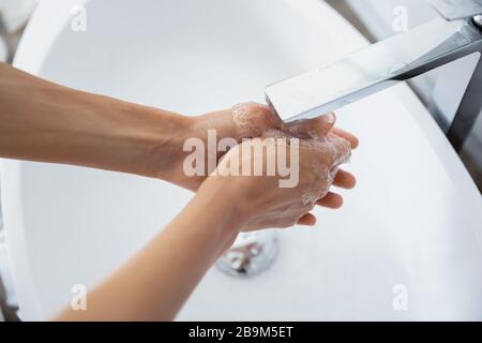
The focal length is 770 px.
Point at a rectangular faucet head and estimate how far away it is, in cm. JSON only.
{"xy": [367, 71], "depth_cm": 56.8}
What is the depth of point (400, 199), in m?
0.69
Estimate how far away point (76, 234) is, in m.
0.71
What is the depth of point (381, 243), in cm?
69.6
